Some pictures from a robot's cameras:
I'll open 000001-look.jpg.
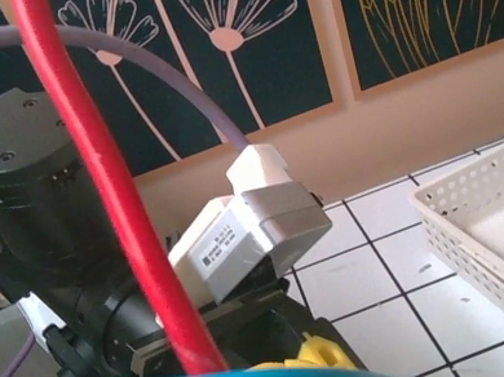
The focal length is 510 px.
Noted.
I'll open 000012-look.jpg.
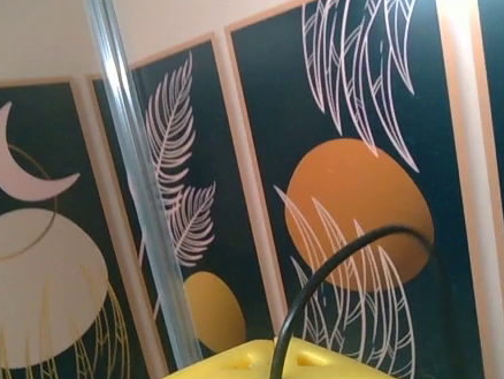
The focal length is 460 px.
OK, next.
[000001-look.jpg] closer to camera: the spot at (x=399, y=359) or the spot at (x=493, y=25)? the spot at (x=399, y=359)
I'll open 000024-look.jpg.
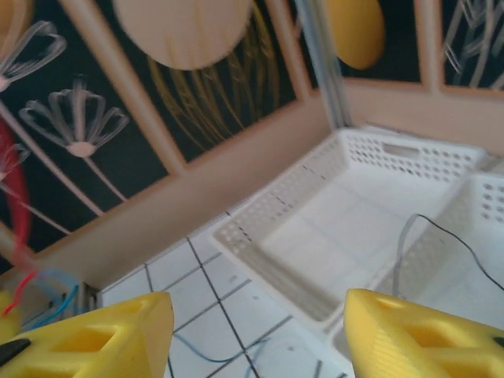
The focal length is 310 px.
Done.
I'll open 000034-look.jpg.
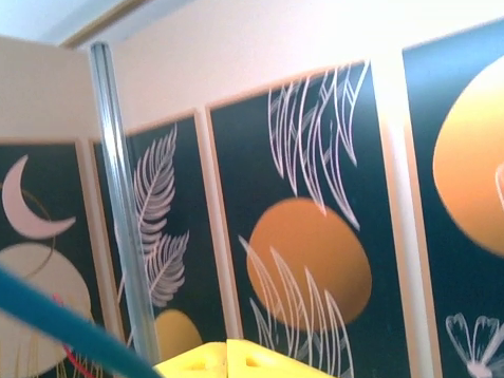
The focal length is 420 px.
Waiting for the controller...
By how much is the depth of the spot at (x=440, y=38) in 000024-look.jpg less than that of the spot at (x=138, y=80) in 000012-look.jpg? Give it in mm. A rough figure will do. 375 millimeters
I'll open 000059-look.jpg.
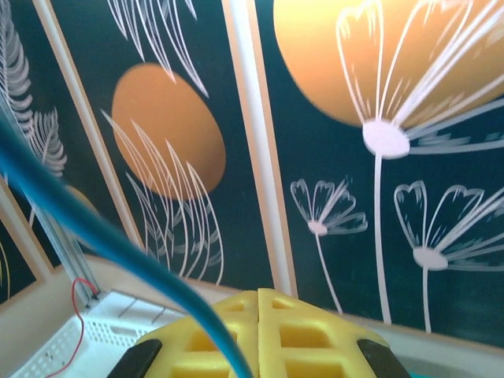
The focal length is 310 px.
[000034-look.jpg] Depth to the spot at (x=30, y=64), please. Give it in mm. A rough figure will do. approx. 809 millimeters
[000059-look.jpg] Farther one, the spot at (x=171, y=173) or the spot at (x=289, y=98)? the spot at (x=171, y=173)
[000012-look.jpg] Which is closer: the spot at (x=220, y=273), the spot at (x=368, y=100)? the spot at (x=368, y=100)
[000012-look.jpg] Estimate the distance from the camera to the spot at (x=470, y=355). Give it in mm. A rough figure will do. approx. 582 millimeters
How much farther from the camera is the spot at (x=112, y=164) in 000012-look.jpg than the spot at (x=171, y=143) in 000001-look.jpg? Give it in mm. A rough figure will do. 154 millimeters
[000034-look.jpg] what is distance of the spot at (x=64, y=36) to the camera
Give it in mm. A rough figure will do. approx. 2944 millimeters
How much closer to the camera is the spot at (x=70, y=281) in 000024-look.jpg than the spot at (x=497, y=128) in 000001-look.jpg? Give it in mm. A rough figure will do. 132 millimeters
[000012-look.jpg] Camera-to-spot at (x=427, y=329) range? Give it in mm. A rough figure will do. approx. 613 millimeters
